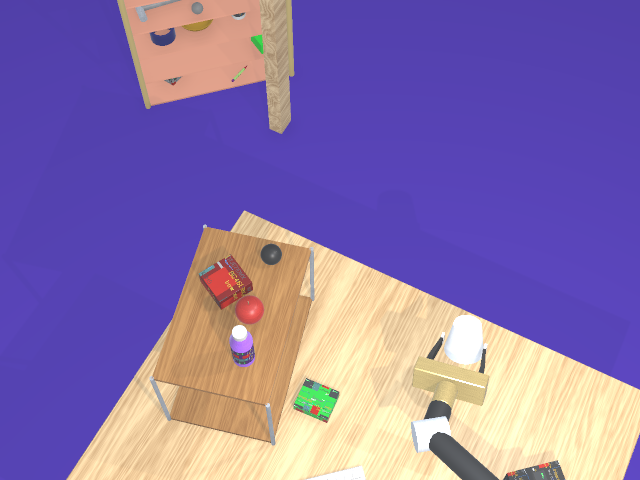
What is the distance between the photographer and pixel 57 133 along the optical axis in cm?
354.6

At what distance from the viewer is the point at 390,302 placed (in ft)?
7.450

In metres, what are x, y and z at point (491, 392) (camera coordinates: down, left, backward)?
(0.359, -0.404, -2.154)

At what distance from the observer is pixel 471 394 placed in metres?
1.872

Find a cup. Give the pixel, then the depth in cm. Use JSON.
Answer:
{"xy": [465, 340], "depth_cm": 195.6}

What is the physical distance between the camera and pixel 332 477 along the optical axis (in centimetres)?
203.7

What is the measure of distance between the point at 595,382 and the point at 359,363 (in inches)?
22.03

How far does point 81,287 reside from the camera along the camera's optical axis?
3215 millimetres

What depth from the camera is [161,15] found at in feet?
10.841

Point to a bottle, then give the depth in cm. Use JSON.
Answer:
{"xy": [242, 346], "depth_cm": 182.7}

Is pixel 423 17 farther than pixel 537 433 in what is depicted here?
Yes

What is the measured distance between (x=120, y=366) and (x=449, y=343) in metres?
1.450

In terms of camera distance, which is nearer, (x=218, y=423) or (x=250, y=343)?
(x=250, y=343)

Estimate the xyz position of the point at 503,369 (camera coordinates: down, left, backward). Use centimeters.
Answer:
(30.9, -43.8, -218.3)

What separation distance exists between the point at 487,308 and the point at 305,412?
1232mm

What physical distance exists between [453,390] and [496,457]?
317mm

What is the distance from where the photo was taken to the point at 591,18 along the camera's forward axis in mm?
3840

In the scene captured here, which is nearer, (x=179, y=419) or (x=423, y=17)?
(x=179, y=419)

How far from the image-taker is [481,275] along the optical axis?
3.237 metres
